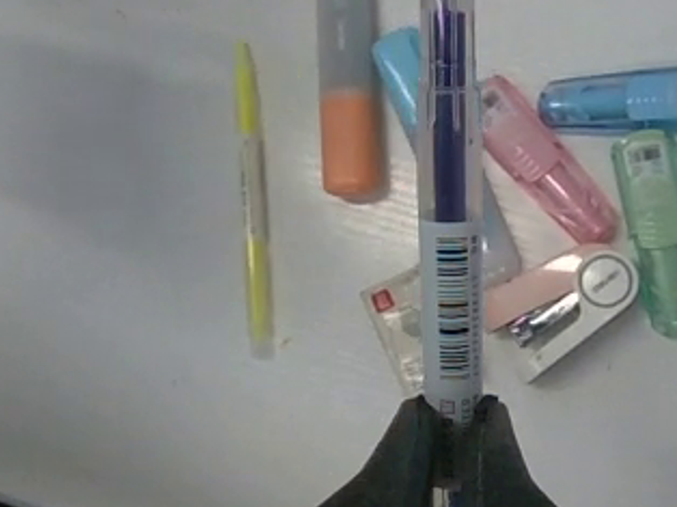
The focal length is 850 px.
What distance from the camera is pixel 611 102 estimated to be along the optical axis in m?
0.342

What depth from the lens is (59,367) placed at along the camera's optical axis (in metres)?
0.431

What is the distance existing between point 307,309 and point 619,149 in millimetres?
155

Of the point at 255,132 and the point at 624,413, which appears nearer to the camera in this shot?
the point at 624,413

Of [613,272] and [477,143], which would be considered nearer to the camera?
[477,143]

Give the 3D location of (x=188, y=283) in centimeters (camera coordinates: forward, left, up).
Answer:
(41.1, 6.8, -1.5)

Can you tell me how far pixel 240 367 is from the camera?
400 mm

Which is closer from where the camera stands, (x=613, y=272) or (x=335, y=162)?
(x=613, y=272)

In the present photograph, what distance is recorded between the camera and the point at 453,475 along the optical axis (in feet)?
0.364

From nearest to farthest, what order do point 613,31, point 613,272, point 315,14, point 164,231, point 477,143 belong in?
point 477,143
point 613,272
point 613,31
point 315,14
point 164,231

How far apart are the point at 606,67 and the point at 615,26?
0.059 feet

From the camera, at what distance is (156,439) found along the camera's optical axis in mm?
411

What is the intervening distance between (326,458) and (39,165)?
201 millimetres

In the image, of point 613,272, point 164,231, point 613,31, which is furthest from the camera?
point 164,231

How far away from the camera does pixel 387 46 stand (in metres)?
0.371

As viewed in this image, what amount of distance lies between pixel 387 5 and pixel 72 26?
0.157 meters

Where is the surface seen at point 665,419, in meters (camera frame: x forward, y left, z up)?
(0.334, -0.136, -0.069)

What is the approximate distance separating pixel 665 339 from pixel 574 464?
0.066 metres

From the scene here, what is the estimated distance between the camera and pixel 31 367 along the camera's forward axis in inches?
17.17

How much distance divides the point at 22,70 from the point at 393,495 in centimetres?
40.3

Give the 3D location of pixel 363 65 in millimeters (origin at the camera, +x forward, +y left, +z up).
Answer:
(378, -12, 81)

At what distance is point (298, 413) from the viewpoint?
1.274 ft

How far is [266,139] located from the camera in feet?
1.325
